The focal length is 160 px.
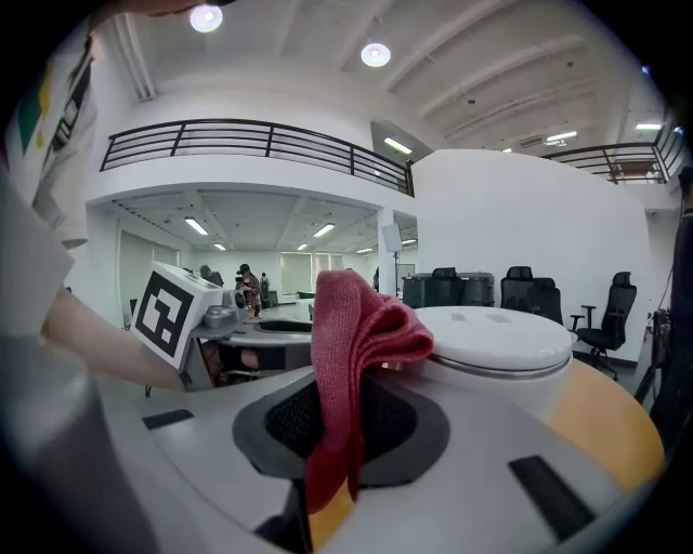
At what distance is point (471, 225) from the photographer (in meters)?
2.316

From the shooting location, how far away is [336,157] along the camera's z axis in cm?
261.8

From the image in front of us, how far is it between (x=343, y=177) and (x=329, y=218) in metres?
1.549

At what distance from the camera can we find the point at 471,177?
2138mm

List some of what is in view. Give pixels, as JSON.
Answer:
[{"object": "kettle", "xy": [497, 347]}, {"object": "cloth", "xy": [348, 356]}]

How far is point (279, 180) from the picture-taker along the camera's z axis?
2.049 m

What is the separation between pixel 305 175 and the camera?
2.206m

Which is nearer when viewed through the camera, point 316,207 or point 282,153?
point 282,153

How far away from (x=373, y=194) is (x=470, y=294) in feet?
7.669

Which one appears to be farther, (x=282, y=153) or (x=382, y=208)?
(x=382, y=208)

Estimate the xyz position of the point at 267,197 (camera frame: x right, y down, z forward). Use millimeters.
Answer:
(-1402, -1672, 2713)

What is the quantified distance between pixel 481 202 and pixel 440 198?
850mm

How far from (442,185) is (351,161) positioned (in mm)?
1863

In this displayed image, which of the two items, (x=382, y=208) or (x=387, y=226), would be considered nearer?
(x=387, y=226)

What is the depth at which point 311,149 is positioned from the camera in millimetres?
2381

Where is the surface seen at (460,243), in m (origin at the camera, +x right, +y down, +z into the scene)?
(2.129, -0.760, 2.534)

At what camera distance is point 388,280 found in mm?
2967

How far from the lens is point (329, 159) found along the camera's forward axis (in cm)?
256.7
